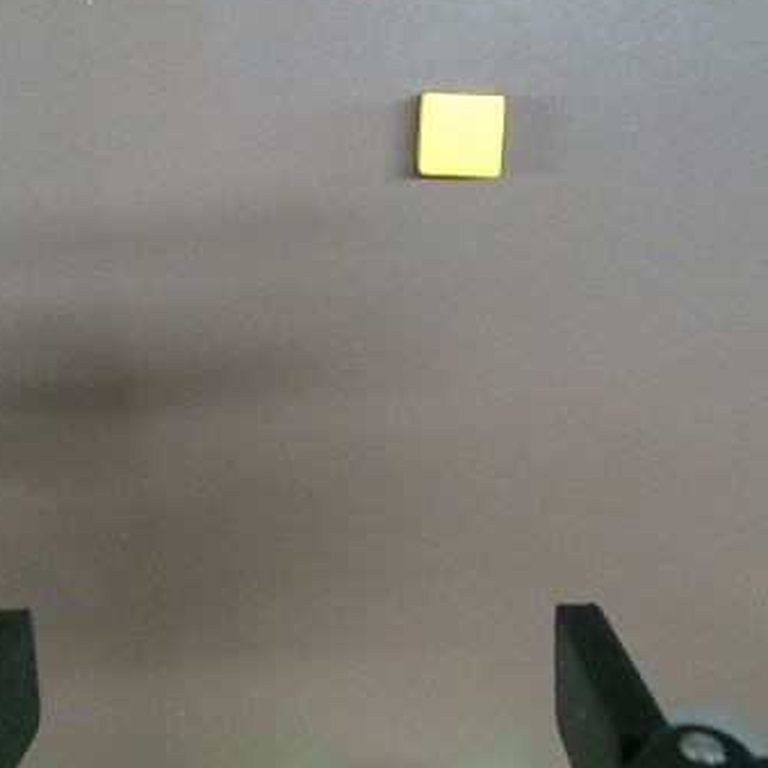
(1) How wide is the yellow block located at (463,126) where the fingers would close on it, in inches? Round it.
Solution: About 2 in.
